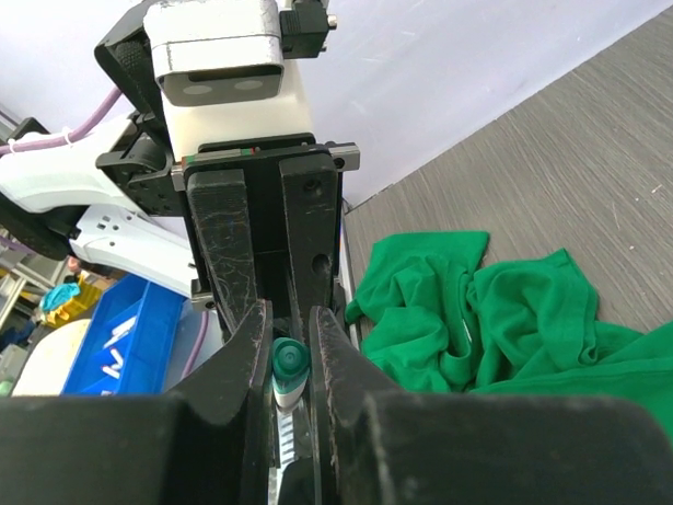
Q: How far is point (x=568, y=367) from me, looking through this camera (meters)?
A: 0.366m
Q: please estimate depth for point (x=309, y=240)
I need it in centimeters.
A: 19.2cm
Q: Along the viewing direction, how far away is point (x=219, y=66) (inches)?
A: 5.7in
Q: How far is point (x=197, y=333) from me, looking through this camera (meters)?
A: 0.807m
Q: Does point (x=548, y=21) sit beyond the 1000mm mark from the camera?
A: No
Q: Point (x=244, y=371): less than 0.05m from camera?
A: No
